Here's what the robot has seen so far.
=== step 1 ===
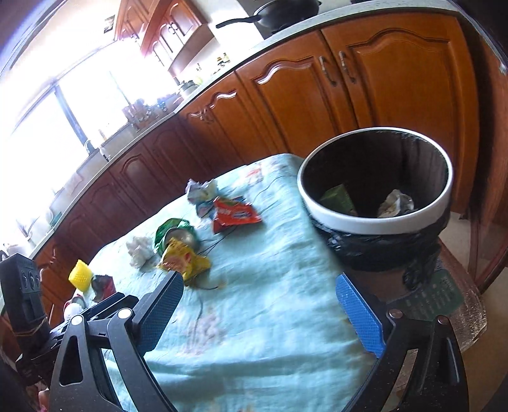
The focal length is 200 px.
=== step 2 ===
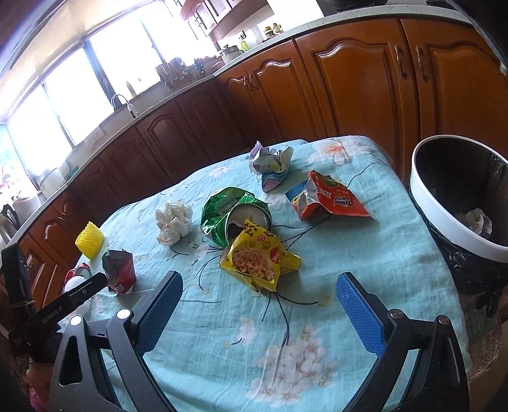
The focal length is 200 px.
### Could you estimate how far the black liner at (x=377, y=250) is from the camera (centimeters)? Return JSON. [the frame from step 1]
{"value_cm": 15.0}

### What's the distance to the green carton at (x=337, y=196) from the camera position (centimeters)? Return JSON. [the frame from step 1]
{"value_cm": 26.1}

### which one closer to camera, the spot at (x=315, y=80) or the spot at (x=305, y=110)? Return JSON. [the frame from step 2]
{"value": "spot at (x=315, y=80)"}

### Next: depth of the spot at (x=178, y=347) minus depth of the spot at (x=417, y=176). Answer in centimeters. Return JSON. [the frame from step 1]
{"value_cm": -5.5}

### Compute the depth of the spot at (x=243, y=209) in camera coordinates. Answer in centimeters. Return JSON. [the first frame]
{"value_cm": 26.3}

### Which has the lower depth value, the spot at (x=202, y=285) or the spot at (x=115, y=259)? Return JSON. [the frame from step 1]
{"value": "spot at (x=202, y=285)"}

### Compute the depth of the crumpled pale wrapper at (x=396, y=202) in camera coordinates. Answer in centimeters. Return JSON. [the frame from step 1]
{"value_cm": 22.1}

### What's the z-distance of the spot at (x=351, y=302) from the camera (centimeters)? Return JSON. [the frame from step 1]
{"value_cm": 8.7}

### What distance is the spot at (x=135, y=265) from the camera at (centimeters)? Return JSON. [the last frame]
{"value_cm": 29.6}

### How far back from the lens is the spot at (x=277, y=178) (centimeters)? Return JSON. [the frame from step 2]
{"value_cm": 27.0}

